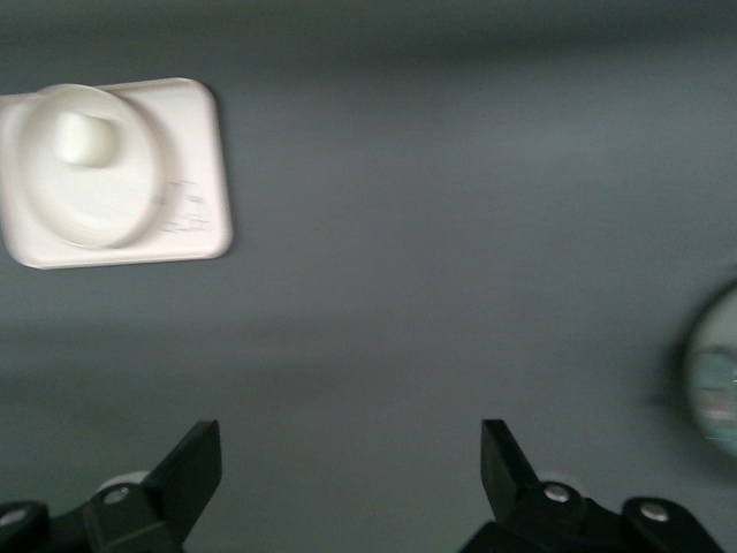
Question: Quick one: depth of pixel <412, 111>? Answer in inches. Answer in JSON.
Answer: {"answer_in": 20.9}

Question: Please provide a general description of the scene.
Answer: The photo looks down on a plain dark grey surface, with the two black jaws of a gripper at the bottom edge. At the upper left is a pale pinkish rectangular object with rounded corners, on which rests a round cream item with a raised centre. A blurred, rounded object with a shiny, glass-like look is partly visible at the right edge.

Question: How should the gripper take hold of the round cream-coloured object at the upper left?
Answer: Gently, by its raised central part.

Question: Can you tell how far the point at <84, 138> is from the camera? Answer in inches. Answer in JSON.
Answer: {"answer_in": 20.9}

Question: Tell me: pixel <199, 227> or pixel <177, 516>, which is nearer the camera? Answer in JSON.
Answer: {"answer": "pixel <177, 516>"}

